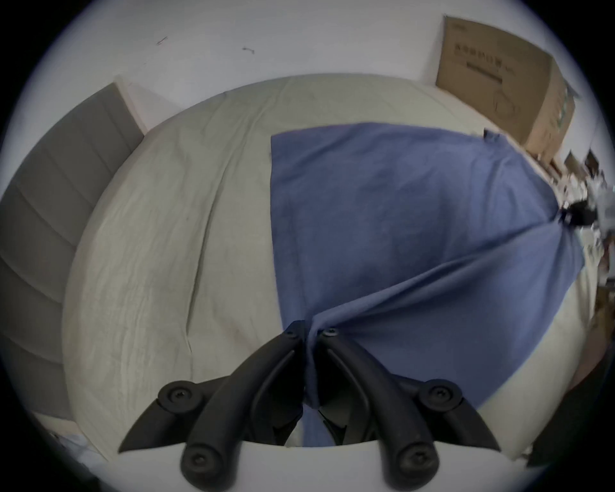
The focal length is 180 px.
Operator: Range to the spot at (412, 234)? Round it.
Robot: 14 cm
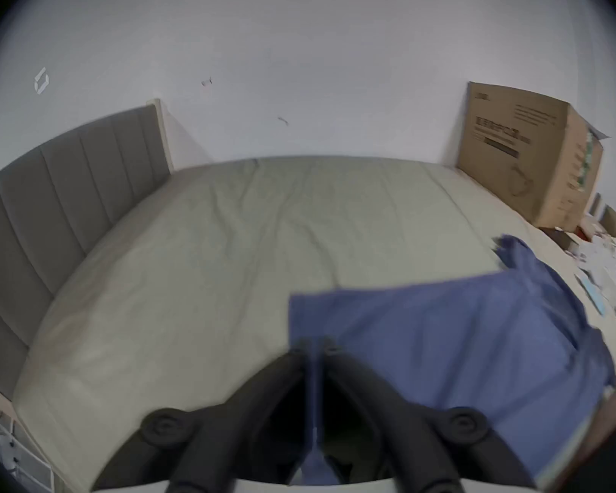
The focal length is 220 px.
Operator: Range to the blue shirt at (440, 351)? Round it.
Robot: 22 cm
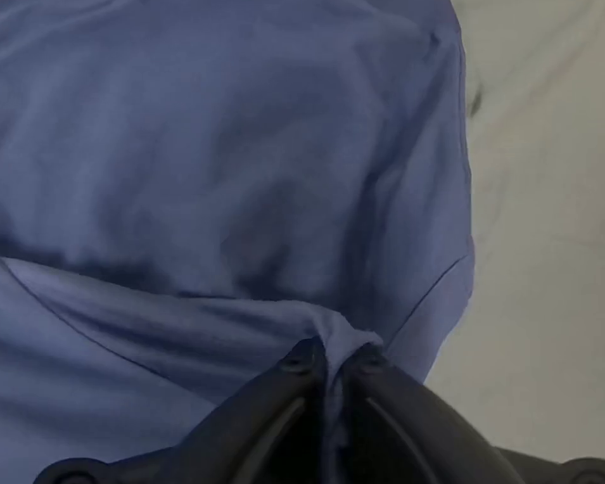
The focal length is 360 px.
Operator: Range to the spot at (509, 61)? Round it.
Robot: 17 cm
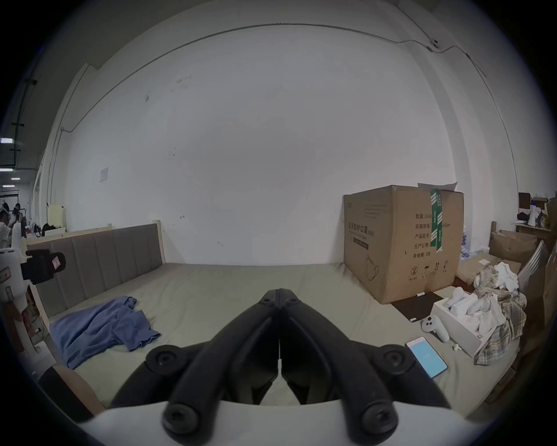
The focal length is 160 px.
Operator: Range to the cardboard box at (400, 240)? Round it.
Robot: 53 cm
